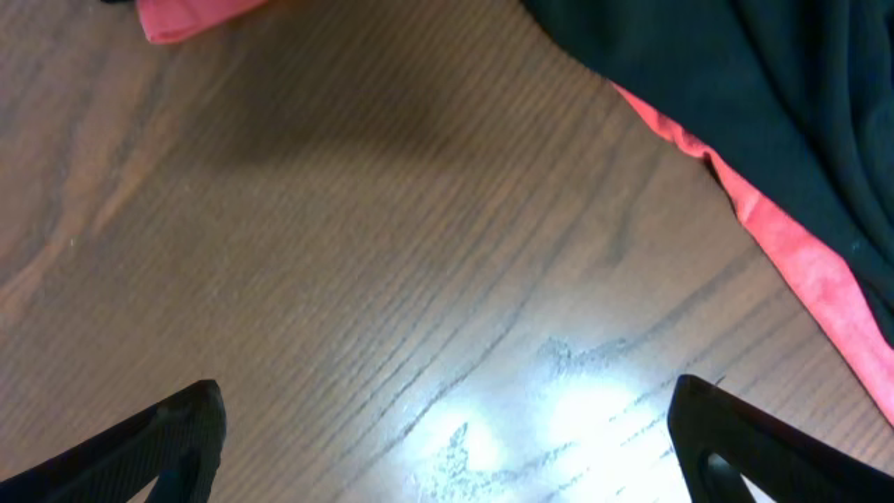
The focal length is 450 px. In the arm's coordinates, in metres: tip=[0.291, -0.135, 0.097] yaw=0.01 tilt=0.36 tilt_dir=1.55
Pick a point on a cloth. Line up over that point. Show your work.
Cloth: at (761, 70)
Where the gripper would land: (440, 311)
Offset right in the picture ≈ 0.128 m
Offset up in the picture ≈ 0.103 m
Picture right, in the arm's axes = (cos(yaw), sin(yaw)) = (cos(0.01), sin(0.01)) = (1.000, 0.010)
Picture up, in the arm's axes = (-sin(yaw), cos(yaw)) = (-0.010, 1.000)
Move = offset right × picture right + offset up × picture up = 0.128 × (1.000, 0.010) + 0.103 × (-0.010, 1.000) = (0.127, 0.104) m
New position = tip + move = (0.291, -0.135) + (0.127, 0.104) = (0.418, -0.031) m
Distance to move = √(0.127² + 0.104²) = 0.164 m
Already lined up (within 0.02 m)? 0.164 ≥ 0.02, so no
